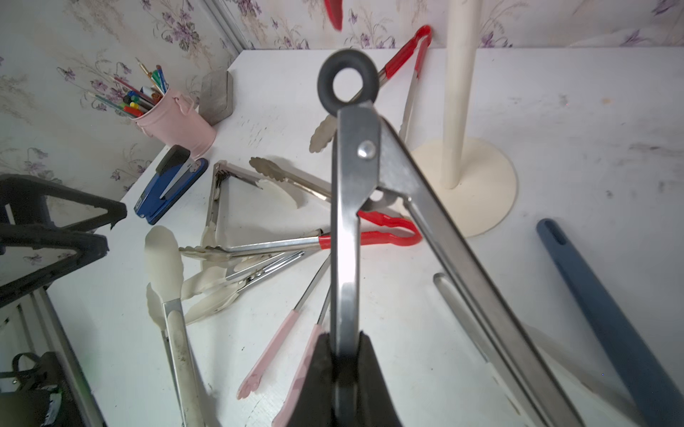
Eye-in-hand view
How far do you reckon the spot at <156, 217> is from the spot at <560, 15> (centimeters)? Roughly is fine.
About 75 cm

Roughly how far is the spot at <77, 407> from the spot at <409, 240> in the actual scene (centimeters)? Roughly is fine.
About 51 cm

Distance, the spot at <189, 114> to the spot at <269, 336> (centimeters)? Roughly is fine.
About 43 cm

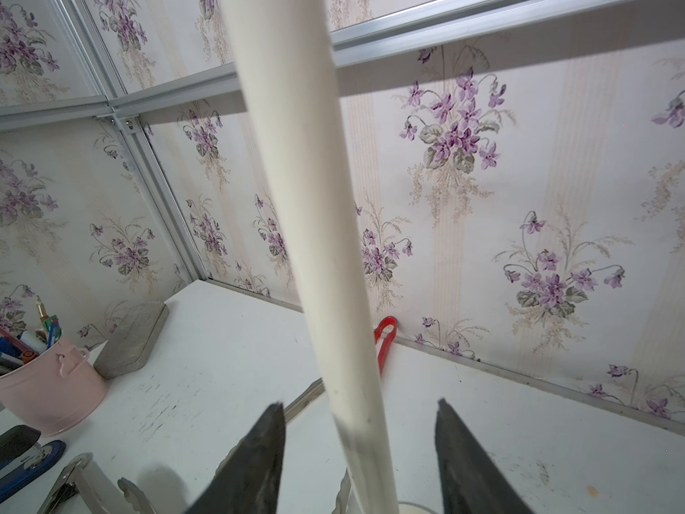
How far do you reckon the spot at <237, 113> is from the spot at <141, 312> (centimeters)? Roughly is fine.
About 42 cm

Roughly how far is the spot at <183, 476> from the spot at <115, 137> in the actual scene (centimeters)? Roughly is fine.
About 61 cm

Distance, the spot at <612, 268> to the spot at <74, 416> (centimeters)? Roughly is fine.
About 73 cm

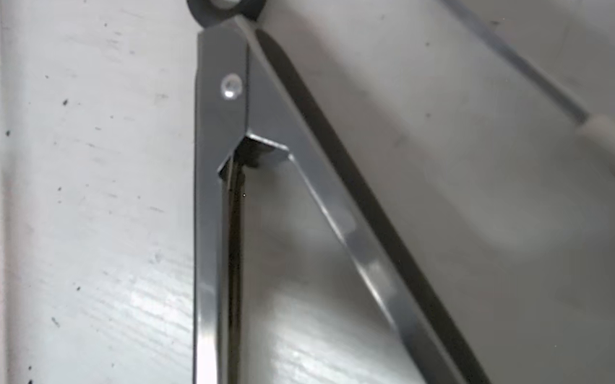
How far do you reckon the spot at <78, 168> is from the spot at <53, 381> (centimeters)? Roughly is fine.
About 7 cm

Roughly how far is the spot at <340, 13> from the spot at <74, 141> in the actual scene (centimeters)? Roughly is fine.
About 9 cm

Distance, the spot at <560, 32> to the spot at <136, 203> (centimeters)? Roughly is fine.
About 11 cm

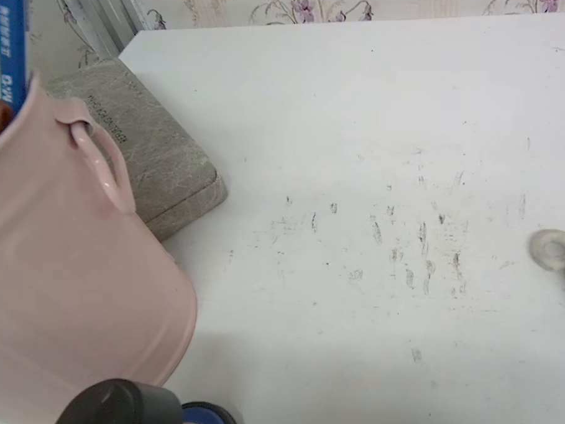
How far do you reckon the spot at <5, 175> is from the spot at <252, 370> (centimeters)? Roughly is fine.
About 11 cm

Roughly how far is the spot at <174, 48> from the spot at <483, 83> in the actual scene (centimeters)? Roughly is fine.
About 27 cm

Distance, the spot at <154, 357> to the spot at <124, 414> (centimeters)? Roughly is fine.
About 6 cm

